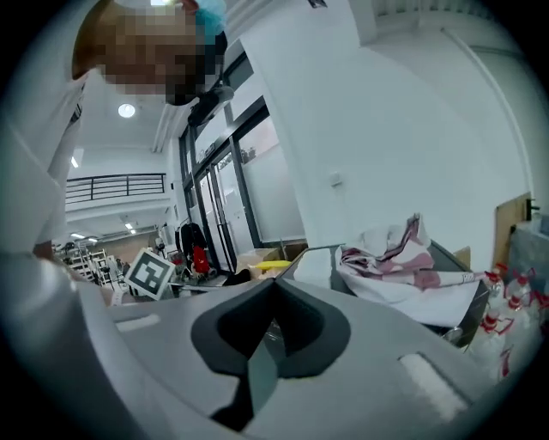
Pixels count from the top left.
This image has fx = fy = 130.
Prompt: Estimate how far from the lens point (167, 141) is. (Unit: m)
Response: Roughly 3.27 meters.

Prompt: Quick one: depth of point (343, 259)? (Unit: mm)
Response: The depth is 304 millimeters.

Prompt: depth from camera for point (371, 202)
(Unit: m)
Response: 0.80 meters.

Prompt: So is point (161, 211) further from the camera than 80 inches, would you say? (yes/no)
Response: yes

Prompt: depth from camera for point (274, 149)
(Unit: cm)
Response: I'd estimate 154 centimeters.

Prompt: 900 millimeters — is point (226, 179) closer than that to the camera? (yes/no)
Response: no

